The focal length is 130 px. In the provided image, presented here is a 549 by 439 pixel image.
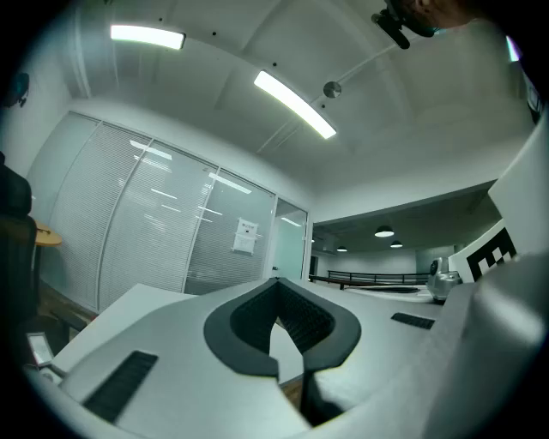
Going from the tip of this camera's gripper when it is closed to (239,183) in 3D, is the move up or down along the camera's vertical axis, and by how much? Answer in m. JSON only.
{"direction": "up", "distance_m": 0.630}

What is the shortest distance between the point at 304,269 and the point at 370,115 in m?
3.334

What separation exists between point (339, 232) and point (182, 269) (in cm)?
688.7

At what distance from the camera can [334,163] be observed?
3.037 metres

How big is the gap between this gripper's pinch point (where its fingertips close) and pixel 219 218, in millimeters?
1854

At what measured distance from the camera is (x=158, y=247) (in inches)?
47.95

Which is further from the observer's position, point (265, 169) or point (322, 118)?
point (265, 169)

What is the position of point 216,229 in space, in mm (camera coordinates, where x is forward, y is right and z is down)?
(1720, -841, 163)

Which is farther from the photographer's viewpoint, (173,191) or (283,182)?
(283,182)

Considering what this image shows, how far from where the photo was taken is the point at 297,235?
9.199ft

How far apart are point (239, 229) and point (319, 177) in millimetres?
2545

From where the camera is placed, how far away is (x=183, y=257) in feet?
4.537

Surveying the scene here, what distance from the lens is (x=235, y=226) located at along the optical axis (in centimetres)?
190.0

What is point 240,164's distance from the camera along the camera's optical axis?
2139 millimetres

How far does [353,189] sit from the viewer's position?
243.1 cm

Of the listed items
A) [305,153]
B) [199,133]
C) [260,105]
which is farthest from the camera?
[305,153]

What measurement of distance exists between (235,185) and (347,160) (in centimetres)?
259.8

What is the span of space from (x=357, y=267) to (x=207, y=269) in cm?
776.8

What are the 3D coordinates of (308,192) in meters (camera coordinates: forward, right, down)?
(3.163, 0.801, -0.636)

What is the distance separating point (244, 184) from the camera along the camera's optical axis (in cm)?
211.8

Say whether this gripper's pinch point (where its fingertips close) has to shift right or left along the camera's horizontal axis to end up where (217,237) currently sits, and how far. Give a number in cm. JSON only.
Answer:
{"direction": "left", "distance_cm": 83.2}

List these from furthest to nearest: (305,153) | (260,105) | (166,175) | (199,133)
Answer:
(305,153)
(260,105)
(199,133)
(166,175)

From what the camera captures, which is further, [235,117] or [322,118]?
[235,117]

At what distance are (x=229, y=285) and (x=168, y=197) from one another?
1.455 metres

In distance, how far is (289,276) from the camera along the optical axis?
2606 millimetres

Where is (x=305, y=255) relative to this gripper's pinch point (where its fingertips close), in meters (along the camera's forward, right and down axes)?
(2.591, 0.626, 0.756)

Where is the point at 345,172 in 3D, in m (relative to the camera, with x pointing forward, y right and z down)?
(2.697, 1.586, -1.041)
